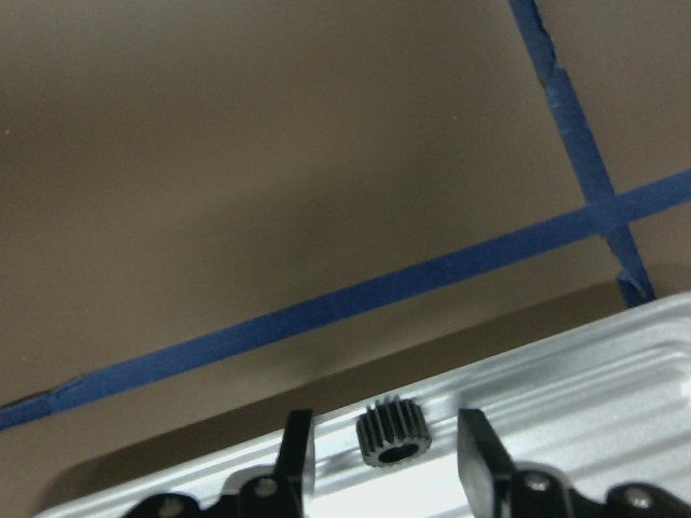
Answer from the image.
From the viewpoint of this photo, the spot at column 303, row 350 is seventeen centimetres away.
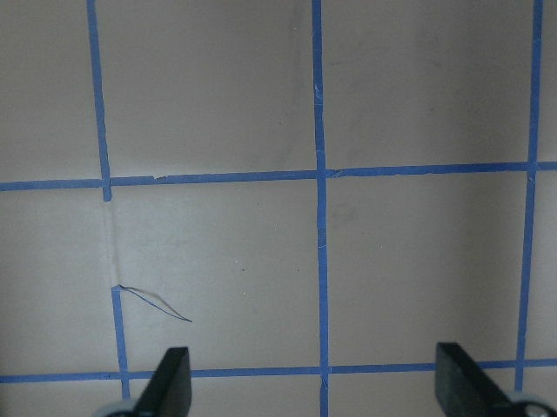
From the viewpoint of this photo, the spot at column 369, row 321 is forty-nine centimetres away.
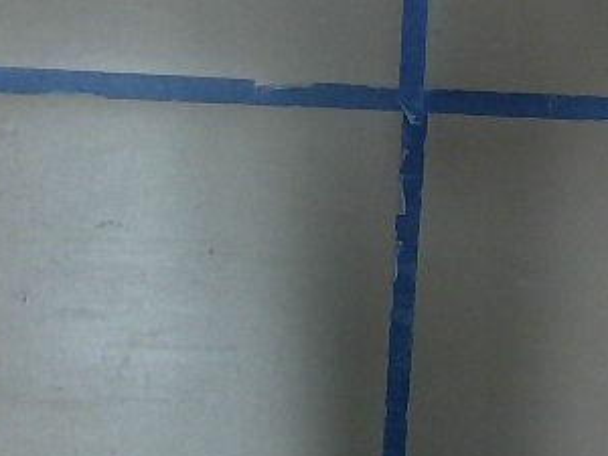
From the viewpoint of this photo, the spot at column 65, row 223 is thirty-eight centimetres away.
